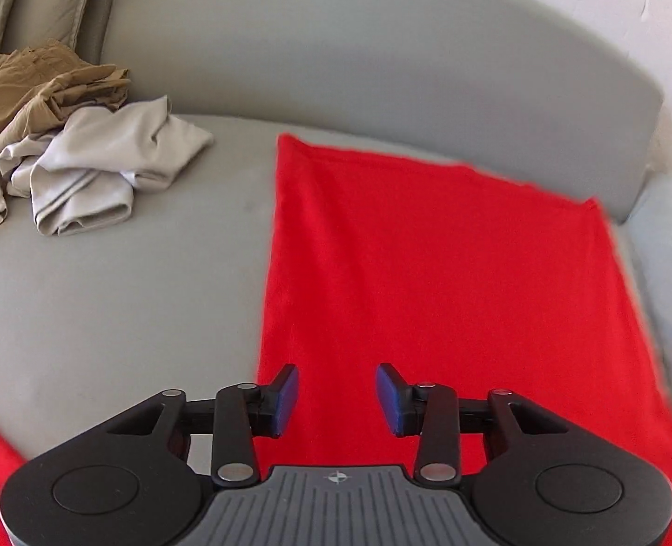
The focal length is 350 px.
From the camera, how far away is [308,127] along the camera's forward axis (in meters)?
0.398

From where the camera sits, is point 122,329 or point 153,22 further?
point 153,22

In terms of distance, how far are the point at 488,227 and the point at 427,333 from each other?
141 mm

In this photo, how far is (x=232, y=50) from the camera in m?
0.370

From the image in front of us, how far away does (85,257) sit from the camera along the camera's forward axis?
223 mm

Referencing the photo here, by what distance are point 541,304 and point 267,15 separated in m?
0.452

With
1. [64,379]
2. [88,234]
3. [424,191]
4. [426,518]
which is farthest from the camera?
[424,191]

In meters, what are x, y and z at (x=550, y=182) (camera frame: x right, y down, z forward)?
(0.291, -0.127, 0.394)

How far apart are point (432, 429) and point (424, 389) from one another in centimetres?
2.5

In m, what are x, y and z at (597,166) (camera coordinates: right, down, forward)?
(0.372, -0.157, 0.371)

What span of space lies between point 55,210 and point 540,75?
0.566 m

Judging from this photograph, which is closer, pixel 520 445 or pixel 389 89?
pixel 520 445

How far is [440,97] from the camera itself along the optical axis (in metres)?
0.372

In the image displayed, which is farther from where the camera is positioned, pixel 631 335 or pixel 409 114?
pixel 409 114

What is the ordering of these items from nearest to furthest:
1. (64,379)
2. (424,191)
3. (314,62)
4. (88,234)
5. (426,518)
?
(426,518), (64,379), (88,234), (424,191), (314,62)

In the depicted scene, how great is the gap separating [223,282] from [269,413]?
15.5 centimetres

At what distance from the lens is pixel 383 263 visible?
261 mm

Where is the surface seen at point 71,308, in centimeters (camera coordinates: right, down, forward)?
(-18.9, 2.3, 19.3)

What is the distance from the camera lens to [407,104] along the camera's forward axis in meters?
0.382

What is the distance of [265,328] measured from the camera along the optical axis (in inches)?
8.36

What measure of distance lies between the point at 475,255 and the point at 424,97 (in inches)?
8.70

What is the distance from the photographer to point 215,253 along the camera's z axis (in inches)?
9.67

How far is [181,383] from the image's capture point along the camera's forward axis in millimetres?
179
